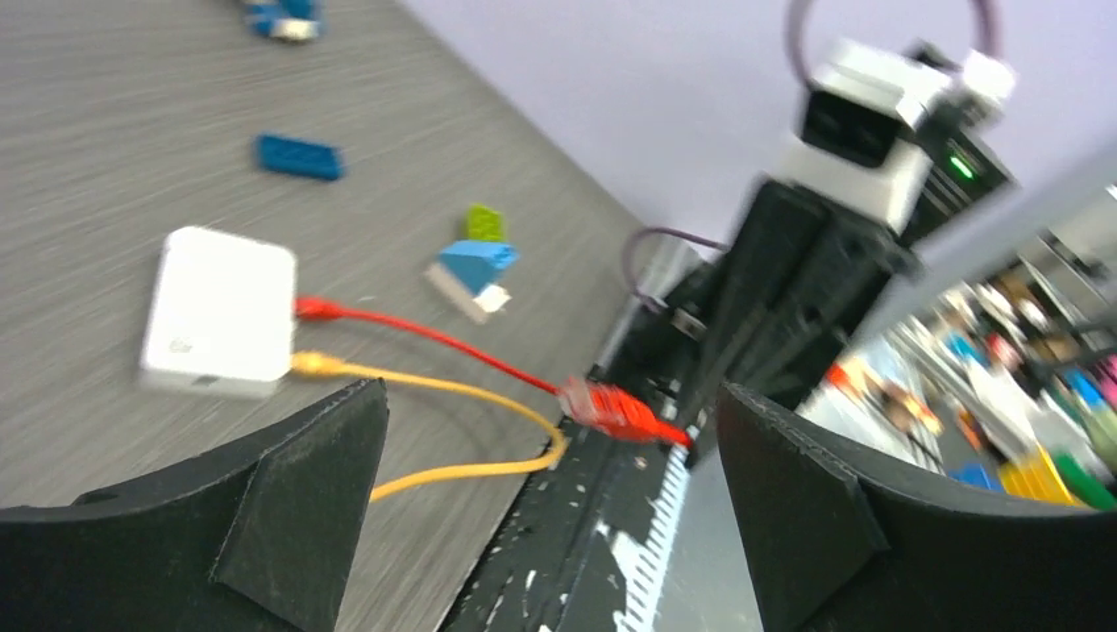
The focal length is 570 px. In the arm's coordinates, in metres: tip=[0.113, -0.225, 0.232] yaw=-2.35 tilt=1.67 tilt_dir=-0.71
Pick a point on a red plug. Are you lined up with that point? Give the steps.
Red plug: at (598, 404)
Spot straight below the gripper: (300, 631)
Offset right in the picture ≈ 0.024 m
Offset up in the picture ≈ 0.011 m
Picture right, in the arm's axes = (cos(yaw), sin(yaw)) = (cos(-2.35), sin(-2.35)) = (-0.703, -0.711)
Picture up, in the arm's axes = (-sin(yaw), cos(yaw)) = (0.711, -0.703)
Move = offset right × picture right + offset up × picture up = 0.024 × (-0.703, -0.711) + 0.011 × (0.711, -0.703) = (-0.009, -0.025) m
Target = tip + move = (0.113, -0.225) + (-0.009, -0.025) = (0.104, -0.250) m
Distance to move = √((-0.009)² + (-0.025)²) = 0.027 m
Lined up (within 0.02 m)? 0.027 ≥ 0.02, so no
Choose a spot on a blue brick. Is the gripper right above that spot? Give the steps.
Blue brick: at (293, 157)
Spot straight below the gripper: (300, 631)
Offset right in the picture ≈ -0.119 m
Offset up in the picture ≈ 0.324 m
Picture right, in the arm's axes = (cos(yaw), sin(yaw)) = (cos(-2.35), sin(-2.35)) = (-0.703, -0.711)
Picture up, in the arm's axes = (-sin(yaw), cos(yaw)) = (0.711, -0.703)
Move = offset right × picture right + offset up × picture up = -0.119 × (-0.703, -0.711) + 0.324 × (0.711, -0.703) = (0.314, -0.143) m
Target = tip + move = (0.113, -0.225) + (0.314, -0.143) = (0.427, -0.368) m
Distance to move = √(0.314² + (-0.143)²) = 0.345 m
Lined up (within 0.02 m)? 0.345 ≥ 0.02, so no
